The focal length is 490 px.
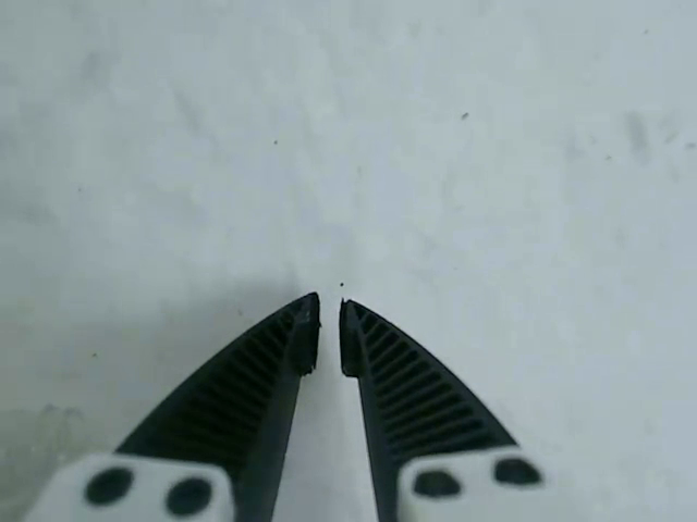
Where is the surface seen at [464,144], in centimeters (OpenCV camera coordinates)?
(4.3, -4.8, 19.9)

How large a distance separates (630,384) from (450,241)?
89mm

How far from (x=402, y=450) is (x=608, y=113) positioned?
0.186m

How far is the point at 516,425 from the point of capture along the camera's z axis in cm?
18.3

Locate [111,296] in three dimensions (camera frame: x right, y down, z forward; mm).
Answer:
(-84, 12, 166)

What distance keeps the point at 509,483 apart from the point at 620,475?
5.35 inches

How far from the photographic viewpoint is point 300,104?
189 mm

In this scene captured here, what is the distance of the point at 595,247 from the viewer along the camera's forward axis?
0.654 feet

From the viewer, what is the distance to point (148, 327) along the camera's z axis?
6.54 inches

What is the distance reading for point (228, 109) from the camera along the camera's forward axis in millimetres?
183

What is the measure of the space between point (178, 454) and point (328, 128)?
0.136 metres

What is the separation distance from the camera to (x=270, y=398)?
0.102 meters

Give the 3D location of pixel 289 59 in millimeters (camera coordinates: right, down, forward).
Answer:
(-27, -79, 191)

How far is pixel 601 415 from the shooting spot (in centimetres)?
18.7

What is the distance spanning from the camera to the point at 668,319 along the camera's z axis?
19.8 centimetres

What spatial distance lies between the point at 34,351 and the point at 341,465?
0.108m

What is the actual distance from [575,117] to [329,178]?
11.0 centimetres

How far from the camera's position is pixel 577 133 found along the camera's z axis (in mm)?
209
